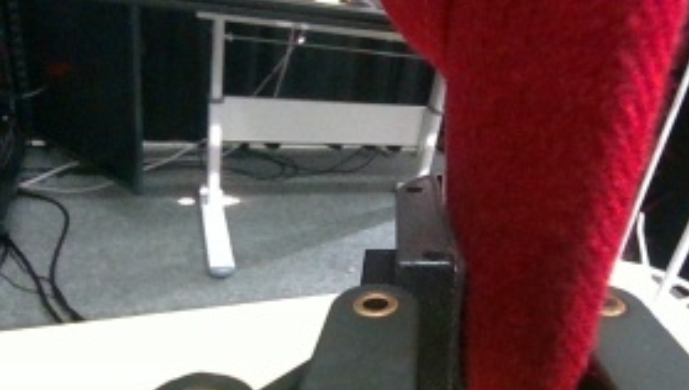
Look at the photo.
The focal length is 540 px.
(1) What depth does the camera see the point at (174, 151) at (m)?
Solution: 2.076 metres
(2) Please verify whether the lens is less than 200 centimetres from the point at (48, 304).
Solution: yes
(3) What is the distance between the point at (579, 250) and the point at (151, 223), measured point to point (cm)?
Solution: 173.8 centimetres
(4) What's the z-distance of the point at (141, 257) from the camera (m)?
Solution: 1.530 metres
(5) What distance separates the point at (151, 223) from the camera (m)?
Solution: 1.688 metres
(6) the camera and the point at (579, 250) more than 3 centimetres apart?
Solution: yes
